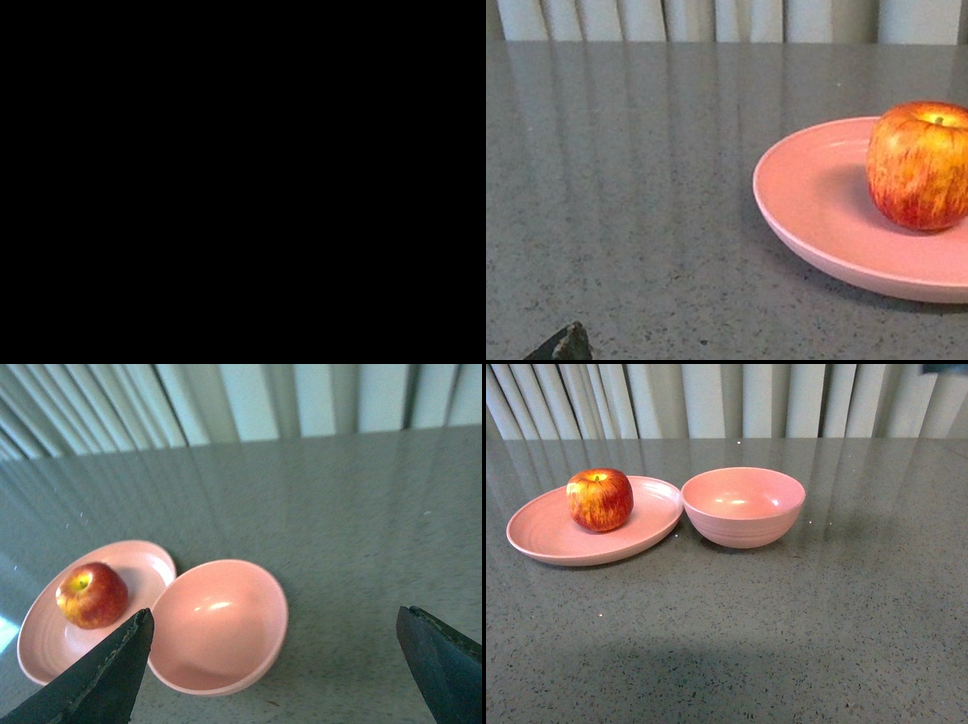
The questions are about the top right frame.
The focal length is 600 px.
Is the apple at pixel 929,165 to your left, gripper-wise? Reply YES or NO. NO
How far ahead along the tool axis is the apple at pixel 929,165 from the TCP? Answer in m. Number only. 0.193
